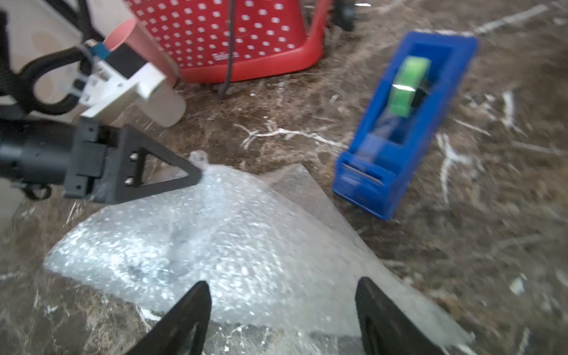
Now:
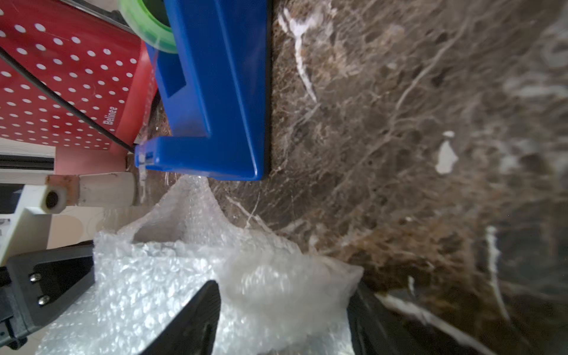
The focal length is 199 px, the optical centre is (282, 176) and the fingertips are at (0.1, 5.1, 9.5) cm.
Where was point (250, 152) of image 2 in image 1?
[393, 202]
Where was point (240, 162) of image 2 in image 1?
[383, 203]
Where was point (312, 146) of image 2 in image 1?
[432, 226]
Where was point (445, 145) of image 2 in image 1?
[518, 279]
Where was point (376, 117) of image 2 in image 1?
[485, 241]
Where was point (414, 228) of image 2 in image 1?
[485, 309]
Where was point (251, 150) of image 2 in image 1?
[394, 201]
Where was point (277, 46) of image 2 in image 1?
[429, 149]
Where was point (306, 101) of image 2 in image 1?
[439, 198]
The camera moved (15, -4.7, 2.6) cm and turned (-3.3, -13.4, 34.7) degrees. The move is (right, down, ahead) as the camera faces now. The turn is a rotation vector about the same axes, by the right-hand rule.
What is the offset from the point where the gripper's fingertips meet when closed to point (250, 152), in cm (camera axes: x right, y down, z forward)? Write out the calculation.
Match in image 1: (393, 202)
Lens distortion: small
Without the rotation = (393, 202) rotated by (3.3, 13.4, -34.7) degrees = (453, 99)
Shift in x = 453 - 250 = 203 px
Pixels from centre = 453 - 282 = 171 px
Depth = (focal length * move right - pixels from centre * move ahead) / shift = (199 * 15 - 171 * 2.6) / 203 = (2985 - 444.6) / 203 = 2540.4 / 203 = 12.5 cm
Right of the camera = (x - centre x) * depth / focal length = (250 - 282) * 12.5 / 199 = -2.0 cm
Down from the camera = (y - centre y) * depth / focal length = (152 - 176) * 12.5 / 199 = -1.5 cm
From the fingertips = (right, down, depth) - fingertips = (-2.0, -1.5, 12.5) - (0.1, 5.1, 9.5) = (-2.1, -6.6, 3.0) cm
Would closing now pinch that exact spot? no
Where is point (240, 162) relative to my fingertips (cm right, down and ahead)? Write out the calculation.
Match in image 1: (383, 203)
Lens distortion: small
Without the rotation = (383, 203) rotated by (3.3, 13.4, -34.7) degrees = (442, 107)
Shift in x = 442 - 240 = 202 px
Pixels from centre = 442 - 282 = 160 px
Depth = (focal length * move right - pixels from centre * move ahead) / shift = (199 * 15 - 160 * 2.6) / 202 = (2985 - 416) / 202 = 2569 / 202 = 12.7 cm
Right of the camera = (x - centre x) * depth / focal length = (240 - 282) * 12.7 / 199 = -2.7 cm
Down from the camera = (y - centre y) * depth / focal length = (162 - 176) * 12.7 / 199 = -0.9 cm
From the fingertips = (right, down, depth) - fingertips = (-2.7, -0.9, 12.7) - (0.1, 5.1, 9.5) = (-2.8, -6.0, 3.2) cm
Would closing now pinch that exact spot? no
